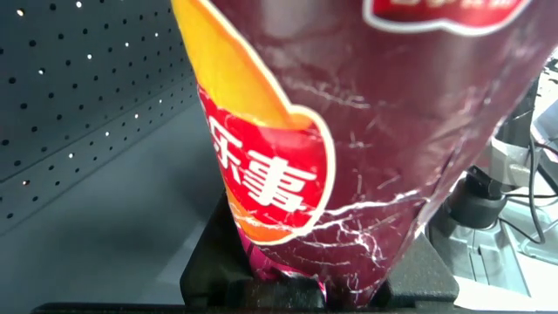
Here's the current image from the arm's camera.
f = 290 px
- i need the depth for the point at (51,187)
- 27.6cm
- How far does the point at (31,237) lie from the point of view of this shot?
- 25.4cm
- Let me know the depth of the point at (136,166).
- 35.1cm
